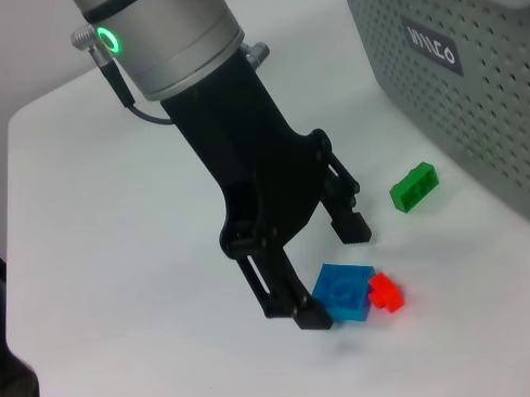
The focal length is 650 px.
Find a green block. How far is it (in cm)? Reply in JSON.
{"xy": [413, 187], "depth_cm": 40.8}
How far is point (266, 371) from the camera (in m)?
0.363
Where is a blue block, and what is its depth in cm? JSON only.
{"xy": [344, 292], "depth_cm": 36.8}
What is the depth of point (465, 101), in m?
0.344
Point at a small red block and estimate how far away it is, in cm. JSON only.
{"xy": [383, 292], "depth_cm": 35.5}
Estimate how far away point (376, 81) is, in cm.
53.0
